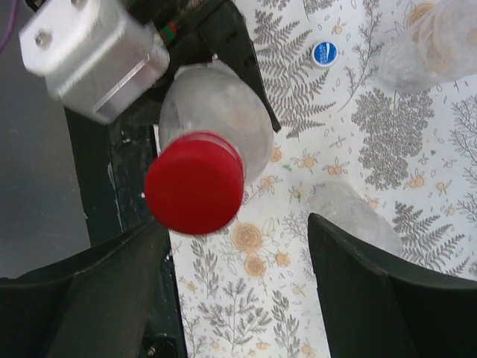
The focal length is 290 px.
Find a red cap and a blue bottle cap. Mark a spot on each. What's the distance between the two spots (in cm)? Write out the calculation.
Red cap: at (194, 180), depth ≈ 9.0 cm
Blue bottle cap: at (325, 50), depth ≈ 32.7 cm
Gap across the image ≈ 18.5 cm
Depth gap = 32.7 - 9.0 = 23.7 cm
Distance = √(gap across the image² + depth gap²) = √(18.5² + 23.7²) = 30.1 cm
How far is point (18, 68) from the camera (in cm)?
40.7
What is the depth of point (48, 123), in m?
0.413
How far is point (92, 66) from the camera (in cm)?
9.9
